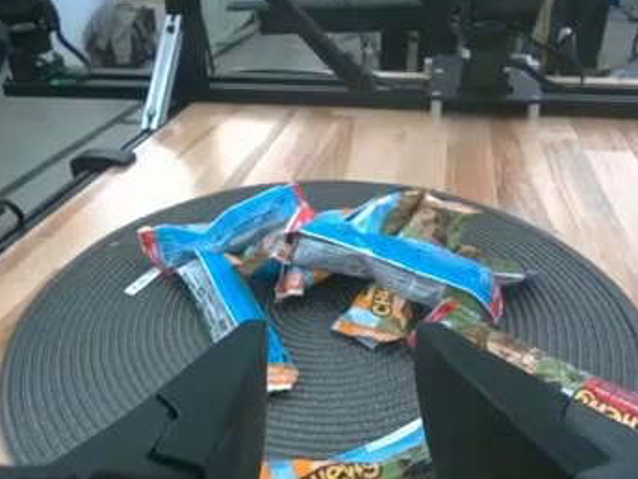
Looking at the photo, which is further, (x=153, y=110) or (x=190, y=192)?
(x=153, y=110)

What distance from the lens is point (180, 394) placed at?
7.4cm

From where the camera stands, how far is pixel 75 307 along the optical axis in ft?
1.222

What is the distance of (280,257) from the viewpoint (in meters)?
0.374

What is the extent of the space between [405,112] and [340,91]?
0.089 metres

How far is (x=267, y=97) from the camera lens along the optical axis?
0.794 m

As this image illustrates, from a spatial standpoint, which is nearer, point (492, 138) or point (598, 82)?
point (492, 138)

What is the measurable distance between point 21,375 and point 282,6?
1.837 ft

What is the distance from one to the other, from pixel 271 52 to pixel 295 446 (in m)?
0.757

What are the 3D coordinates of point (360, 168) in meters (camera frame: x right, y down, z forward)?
(0.039, -0.069, 0.586)

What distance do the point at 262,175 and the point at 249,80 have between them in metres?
0.302

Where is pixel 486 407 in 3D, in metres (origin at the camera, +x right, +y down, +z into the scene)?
(0.021, 0.021, 0.077)

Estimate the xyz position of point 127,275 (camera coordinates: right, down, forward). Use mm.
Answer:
(-134, 25, 413)

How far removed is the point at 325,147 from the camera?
637mm

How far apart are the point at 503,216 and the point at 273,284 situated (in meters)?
0.194

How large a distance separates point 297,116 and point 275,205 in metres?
0.331

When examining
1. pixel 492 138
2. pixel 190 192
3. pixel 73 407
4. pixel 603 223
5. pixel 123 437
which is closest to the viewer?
pixel 123 437

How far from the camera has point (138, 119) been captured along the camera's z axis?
29.47 inches

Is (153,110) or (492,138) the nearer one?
(492,138)

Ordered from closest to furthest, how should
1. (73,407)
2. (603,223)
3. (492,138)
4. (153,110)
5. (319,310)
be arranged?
(73,407), (319,310), (603,223), (492,138), (153,110)

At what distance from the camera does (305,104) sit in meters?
0.784

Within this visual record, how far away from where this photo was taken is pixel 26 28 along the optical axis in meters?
0.807

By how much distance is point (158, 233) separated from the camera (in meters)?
0.435
